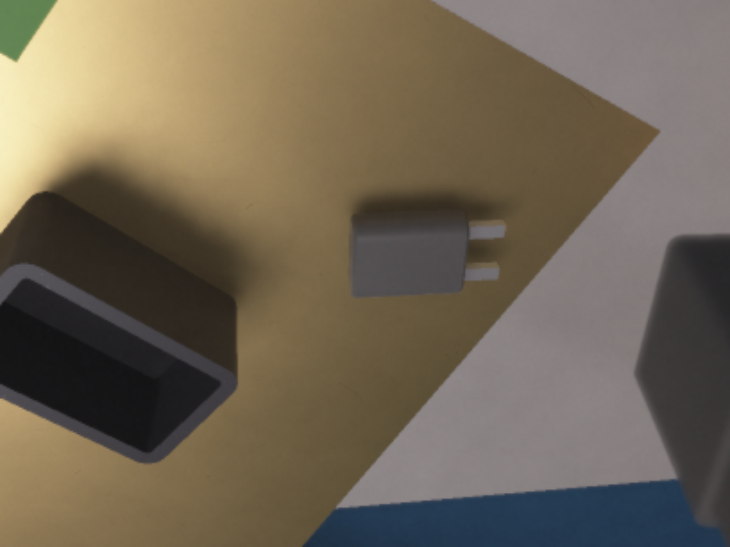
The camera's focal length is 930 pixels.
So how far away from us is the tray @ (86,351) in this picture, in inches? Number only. 15.9
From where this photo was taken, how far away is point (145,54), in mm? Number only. 332
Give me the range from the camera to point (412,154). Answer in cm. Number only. 37.1
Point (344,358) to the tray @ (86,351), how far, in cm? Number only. 11.6
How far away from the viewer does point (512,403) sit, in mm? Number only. 467
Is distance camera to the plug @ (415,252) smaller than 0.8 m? Yes
